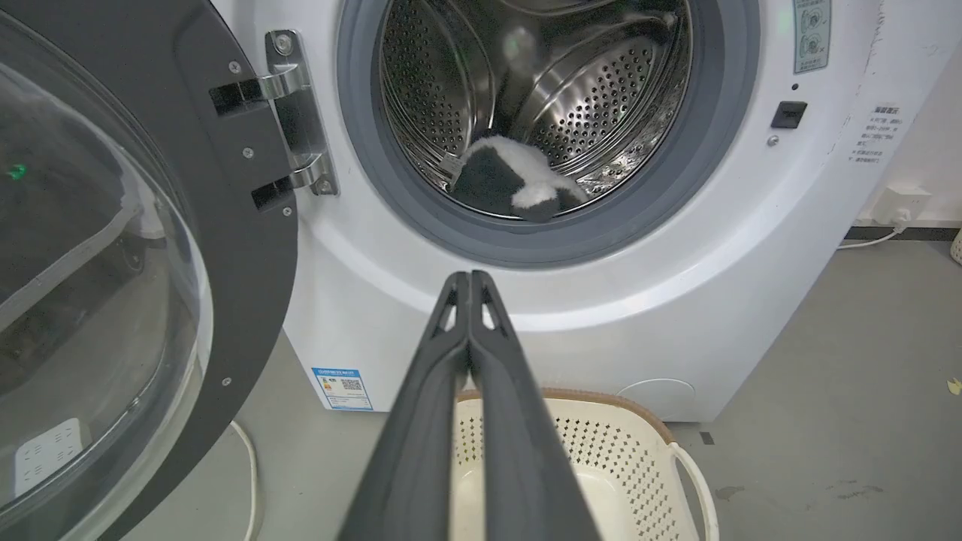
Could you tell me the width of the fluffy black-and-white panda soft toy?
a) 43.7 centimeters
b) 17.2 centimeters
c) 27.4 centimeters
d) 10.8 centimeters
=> b) 17.2 centimeters
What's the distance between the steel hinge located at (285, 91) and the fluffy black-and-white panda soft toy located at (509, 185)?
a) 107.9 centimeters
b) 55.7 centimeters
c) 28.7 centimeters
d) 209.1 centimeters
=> c) 28.7 centimeters
